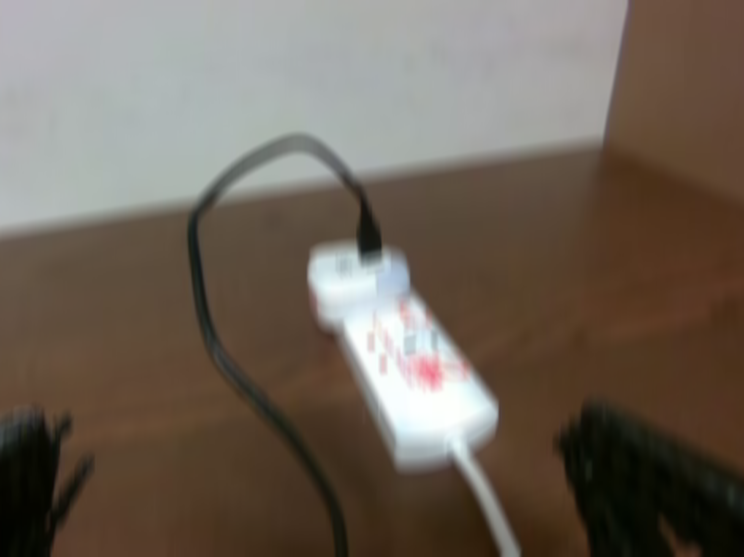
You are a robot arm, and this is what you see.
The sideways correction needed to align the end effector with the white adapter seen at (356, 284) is 1.4 in right.
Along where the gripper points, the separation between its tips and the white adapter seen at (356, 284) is 9.4 in.
